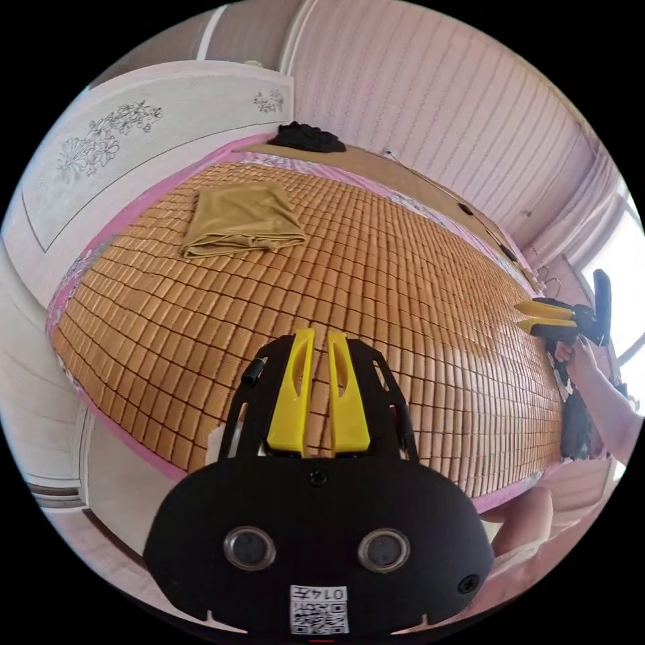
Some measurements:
The camera's distance to point (x=277, y=466) comes out to 48mm.
The range from the camera to point (x=334, y=472) is 47mm.
From the lens, point (x=315, y=469) is about 48mm away.
